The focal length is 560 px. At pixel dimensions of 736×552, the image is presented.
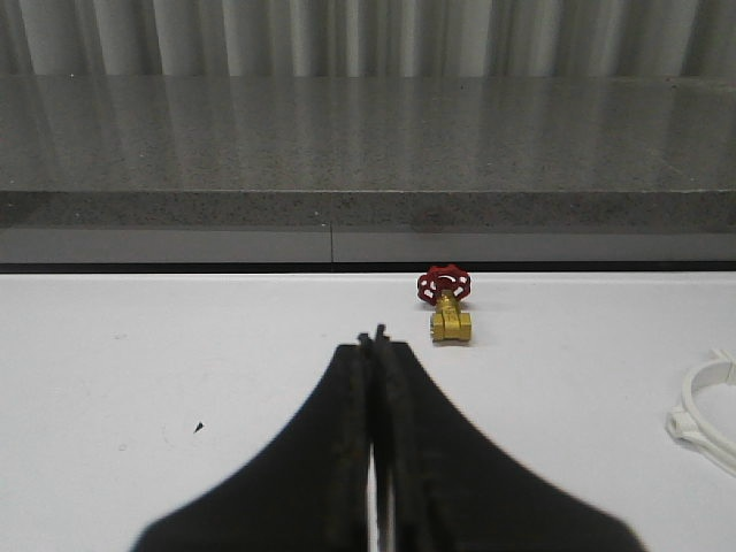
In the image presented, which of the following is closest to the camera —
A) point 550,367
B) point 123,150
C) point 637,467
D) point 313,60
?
point 637,467

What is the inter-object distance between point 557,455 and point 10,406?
16.18 inches

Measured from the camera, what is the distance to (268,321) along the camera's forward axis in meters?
0.541

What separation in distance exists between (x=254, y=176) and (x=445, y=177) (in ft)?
0.685

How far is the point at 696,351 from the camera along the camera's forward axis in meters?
0.496

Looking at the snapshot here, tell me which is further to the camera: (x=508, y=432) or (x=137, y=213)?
(x=137, y=213)

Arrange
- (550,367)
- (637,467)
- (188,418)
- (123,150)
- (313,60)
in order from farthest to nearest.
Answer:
(313,60) > (123,150) > (550,367) > (188,418) > (637,467)

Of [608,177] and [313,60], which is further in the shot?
[313,60]

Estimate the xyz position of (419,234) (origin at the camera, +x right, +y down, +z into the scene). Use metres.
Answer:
(0.054, -0.018, 0.605)

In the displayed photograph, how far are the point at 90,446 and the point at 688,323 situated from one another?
51.7 centimetres

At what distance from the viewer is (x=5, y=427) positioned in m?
0.421

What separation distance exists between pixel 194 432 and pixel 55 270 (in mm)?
329

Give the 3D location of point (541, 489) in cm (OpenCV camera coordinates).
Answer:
(2.1, 2.9, 6.9)

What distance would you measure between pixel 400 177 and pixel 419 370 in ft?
1.699

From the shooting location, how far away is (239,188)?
0.587 meters

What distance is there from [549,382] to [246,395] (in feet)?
0.799

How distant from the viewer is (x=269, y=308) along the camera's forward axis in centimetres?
56.2

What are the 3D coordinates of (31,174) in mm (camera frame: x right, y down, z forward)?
(-370, -83, 623)

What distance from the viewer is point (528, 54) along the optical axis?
3.511 feet

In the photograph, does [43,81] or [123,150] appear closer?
[123,150]

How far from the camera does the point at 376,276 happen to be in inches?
24.19

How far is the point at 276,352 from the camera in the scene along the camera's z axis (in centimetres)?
49.7

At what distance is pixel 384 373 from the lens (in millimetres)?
107
